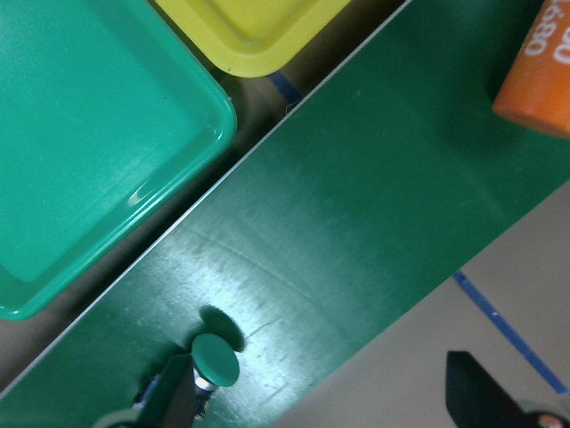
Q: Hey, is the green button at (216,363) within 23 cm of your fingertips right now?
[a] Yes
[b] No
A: a
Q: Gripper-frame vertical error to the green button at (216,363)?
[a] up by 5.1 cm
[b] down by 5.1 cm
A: b
